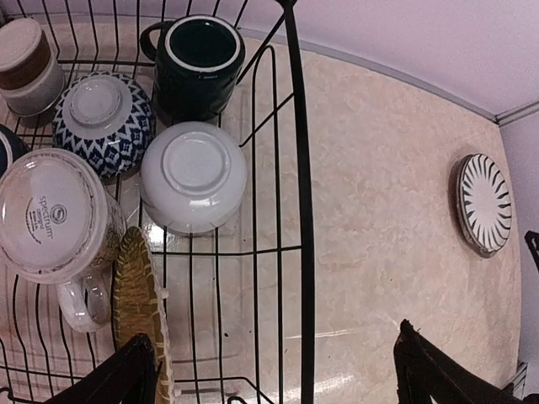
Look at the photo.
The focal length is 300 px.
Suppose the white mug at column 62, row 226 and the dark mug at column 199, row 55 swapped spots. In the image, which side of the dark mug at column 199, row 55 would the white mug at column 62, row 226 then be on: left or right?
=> right
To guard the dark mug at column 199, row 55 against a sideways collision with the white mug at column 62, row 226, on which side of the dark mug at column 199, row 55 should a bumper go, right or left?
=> left
